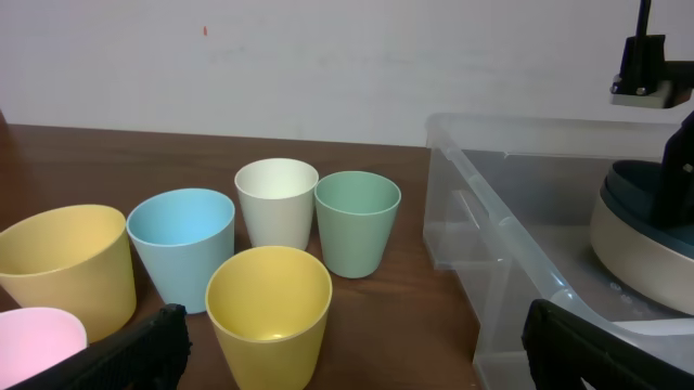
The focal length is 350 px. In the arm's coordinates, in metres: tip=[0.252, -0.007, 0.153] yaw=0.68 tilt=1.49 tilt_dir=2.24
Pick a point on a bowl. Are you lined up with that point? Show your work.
Bowl: at (640, 244)
Where the gripper would land if it went straight down: below the picture
Gap right in the picture ≈ 0.261 m
Gap up in the picture ≈ 0.173 m
Picture right, in the arm's axes = (cos(yaw), sin(yaw)) = (cos(0.68), sin(0.68)) = (0.778, 0.629)
Picture up, in the arm's axes = (-sin(yaw), cos(yaw)) = (-0.629, 0.778)
Move = gap right × picture right + gap up × picture up = 0.261 × (0.778, 0.629) + 0.173 × (-0.629, 0.778) = (0.094, 0.299) m
Target = tip + move = (0.252, -0.007) + (0.094, 0.299) = (0.346, 0.292) m
Distance to move = √(0.094² + 0.299²) = 0.313 m
Lined up (within 0.02 m)? 0.313 ≥ 0.02, so no
